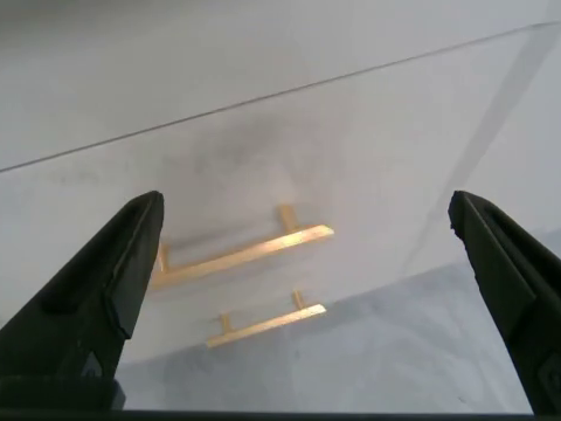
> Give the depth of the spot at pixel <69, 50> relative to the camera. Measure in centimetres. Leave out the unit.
16.1
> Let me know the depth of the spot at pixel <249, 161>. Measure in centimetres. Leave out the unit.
26.5
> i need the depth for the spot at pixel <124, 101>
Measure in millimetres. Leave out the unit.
191
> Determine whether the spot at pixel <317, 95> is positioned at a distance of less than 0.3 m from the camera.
yes
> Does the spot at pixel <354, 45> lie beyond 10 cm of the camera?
yes
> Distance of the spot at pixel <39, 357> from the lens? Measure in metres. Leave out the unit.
0.066
